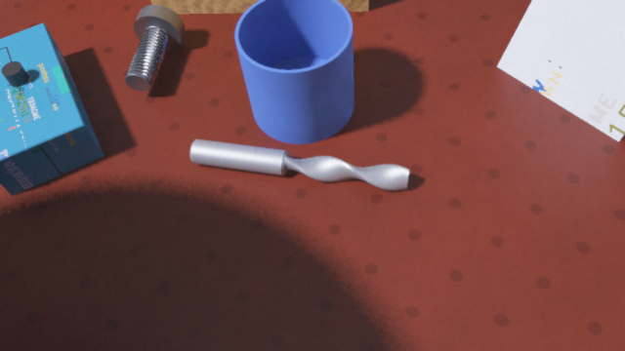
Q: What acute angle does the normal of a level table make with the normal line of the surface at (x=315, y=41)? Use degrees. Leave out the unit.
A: 90
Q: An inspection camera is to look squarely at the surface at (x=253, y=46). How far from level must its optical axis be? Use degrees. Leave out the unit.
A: 0
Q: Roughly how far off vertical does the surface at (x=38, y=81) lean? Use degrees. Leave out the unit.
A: 90
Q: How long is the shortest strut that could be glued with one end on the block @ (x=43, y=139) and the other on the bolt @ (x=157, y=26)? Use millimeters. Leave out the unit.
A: 22
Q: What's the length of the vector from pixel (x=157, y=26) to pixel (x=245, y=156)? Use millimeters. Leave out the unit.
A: 86
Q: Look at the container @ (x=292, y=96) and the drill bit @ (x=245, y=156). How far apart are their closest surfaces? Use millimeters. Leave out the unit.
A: 9
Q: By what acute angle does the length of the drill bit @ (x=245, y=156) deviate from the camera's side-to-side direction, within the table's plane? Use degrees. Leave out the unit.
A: 12
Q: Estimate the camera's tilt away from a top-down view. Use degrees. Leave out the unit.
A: 34
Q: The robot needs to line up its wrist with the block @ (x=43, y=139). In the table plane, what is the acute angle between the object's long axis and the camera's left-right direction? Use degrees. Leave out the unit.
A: 62
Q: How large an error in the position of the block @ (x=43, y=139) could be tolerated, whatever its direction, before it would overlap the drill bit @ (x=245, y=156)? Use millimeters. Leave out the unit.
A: 42
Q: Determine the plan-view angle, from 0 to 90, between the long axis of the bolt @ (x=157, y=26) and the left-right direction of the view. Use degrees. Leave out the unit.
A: 82
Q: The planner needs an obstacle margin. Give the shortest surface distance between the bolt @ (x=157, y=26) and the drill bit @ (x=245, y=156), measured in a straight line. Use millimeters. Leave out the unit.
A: 39
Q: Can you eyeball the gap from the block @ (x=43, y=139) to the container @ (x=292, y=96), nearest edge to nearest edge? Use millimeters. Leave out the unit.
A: 68
